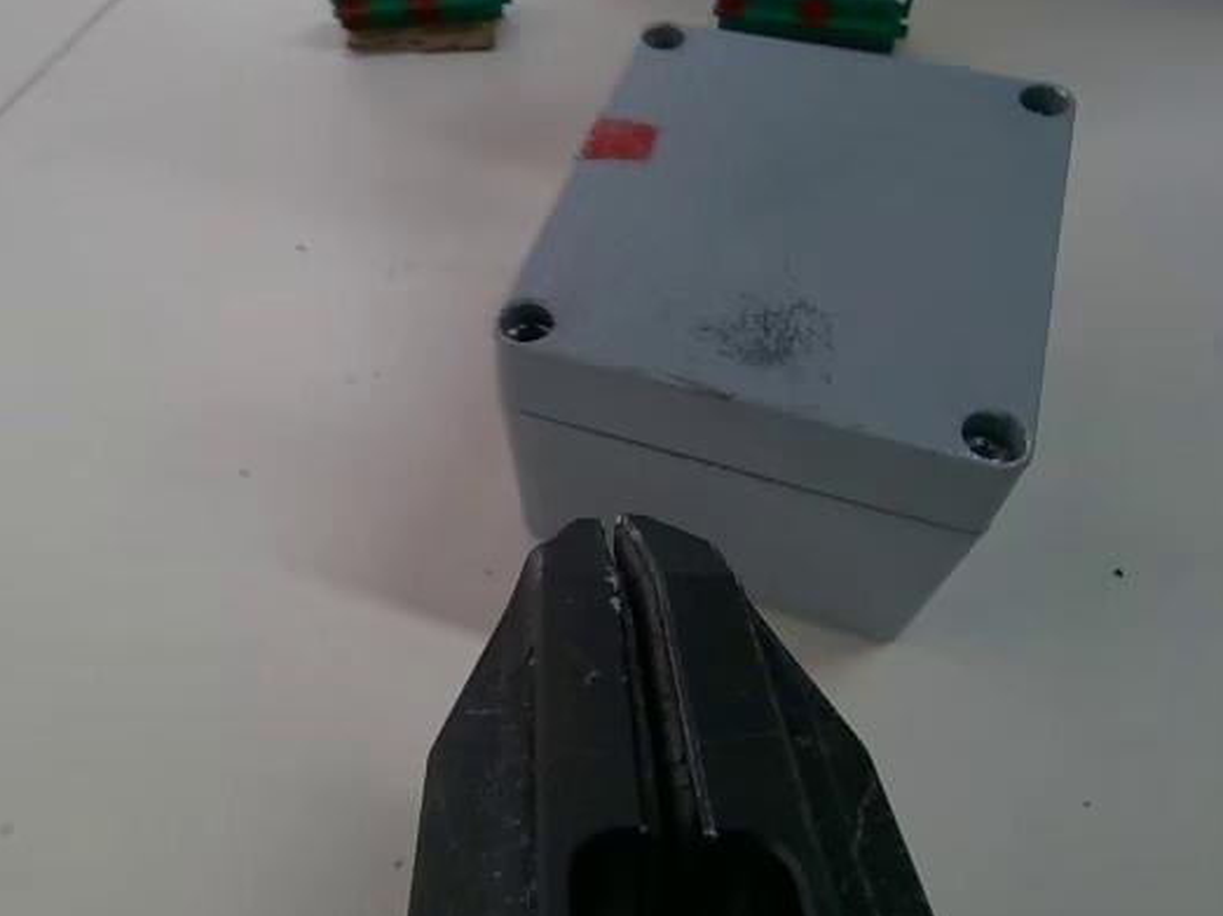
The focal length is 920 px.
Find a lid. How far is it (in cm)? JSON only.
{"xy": [814, 270], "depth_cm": 12.5}
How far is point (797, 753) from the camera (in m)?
0.063
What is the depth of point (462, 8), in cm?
24.7
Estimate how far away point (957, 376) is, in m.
0.115
